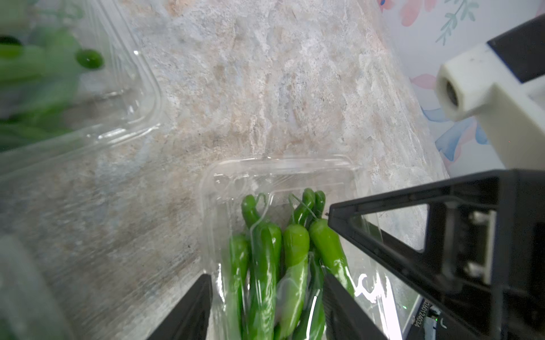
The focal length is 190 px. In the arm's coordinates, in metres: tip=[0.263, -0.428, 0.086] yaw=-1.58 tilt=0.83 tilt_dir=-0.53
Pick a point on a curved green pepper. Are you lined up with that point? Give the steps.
Curved green pepper: pixel (296, 234)
Where the gripper would land if it went straight down: (239, 264)
Gap right in the image ≈ 0.039 m
Gap up in the image ≈ 0.017 m
Image right, in the arm's axes = (cos(yaw), sin(yaw)) = (cos(-1.58), sin(-1.58)) = (-0.009, -1.000)
Image up, in the arm's axes = (-sin(yaw), cos(yaw)) = (1.000, -0.009)
Move = gap right * image right + gap up * image up = 0.039 * (-0.009, -1.000) + 0.017 * (1.000, -0.009) = (0.017, -0.039) m
New position = tip + move = (0.263, -0.428) + (0.017, -0.039) = (0.280, -0.467) m
Length of the move = sqrt(0.017^2 + (-0.039)^2) = 0.043 m
Lined up (within 0.02 m)? 0.043 >= 0.02, so no
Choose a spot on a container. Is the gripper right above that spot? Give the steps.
Container: pixel (80, 95)
Where the gripper would land if it went straight down: (239, 264)
Gap right in the image ≈ -0.103 m
Gap up in the image ≈ 0.100 m
Image right, in the arm's axes = (cos(yaw), sin(yaw)) = (cos(-1.58), sin(-1.58)) = (-0.009, -1.000)
Image up, in the arm's axes = (-sin(yaw), cos(yaw)) = (1.000, -0.009)
Move = gap right * image right + gap up * image up = -0.103 * (-0.009, -1.000) + 0.100 * (1.000, -0.009) = (0.101, 0.102) m
New position = tip + move = (0.263, -0.428) + (0.101, 0.102) = (0.364, -0.326) m
Length of the move = sqrt(0.101^2 + 0.102^2) = 0.144 m
Lined up (within 0.02 m)? 0.144 >= 0.02, so no
